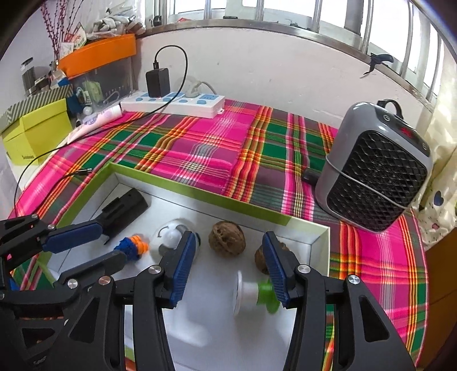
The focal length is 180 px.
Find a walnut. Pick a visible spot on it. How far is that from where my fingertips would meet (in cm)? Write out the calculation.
Where the fingertips would meet: pixel (228, 239), depth ≈ 12.9 cm
Walnut: pixel (226, 239), depth ≈ 13.1 cm
Ahead = object depth - fingertip depth = 13.1 - 12.9 = 0.2 cm
Right of the fingertips ≈ -0.2 cm
Down from the fingertips ≈ 0.0 cm
Straight-line distance = sqrt(ahead^2 + right^2 + down^2) = sqrt(0.2^2 + (-0.2)^2 + 0.0^2) = 0.3 cm
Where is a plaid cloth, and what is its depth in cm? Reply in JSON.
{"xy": [251, 153], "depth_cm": 24.3}
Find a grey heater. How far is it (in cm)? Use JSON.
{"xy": [367, 200], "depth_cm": 13.3}
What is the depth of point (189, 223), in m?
0.164
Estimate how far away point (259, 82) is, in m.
0.386
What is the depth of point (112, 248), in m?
0.138
